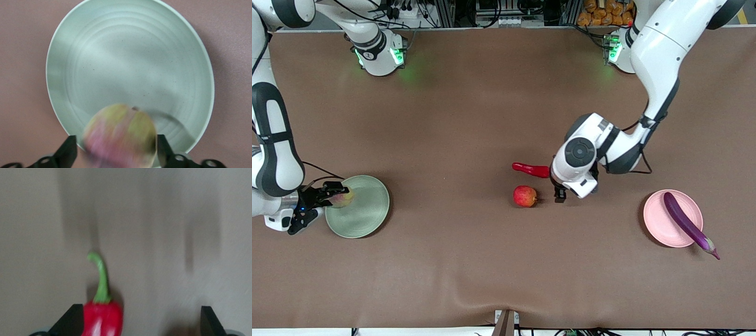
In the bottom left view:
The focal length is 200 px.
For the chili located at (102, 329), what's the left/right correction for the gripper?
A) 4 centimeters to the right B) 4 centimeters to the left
B
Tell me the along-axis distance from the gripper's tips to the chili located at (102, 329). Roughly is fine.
2 centimeters
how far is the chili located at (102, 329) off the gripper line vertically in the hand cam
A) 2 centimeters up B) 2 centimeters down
B
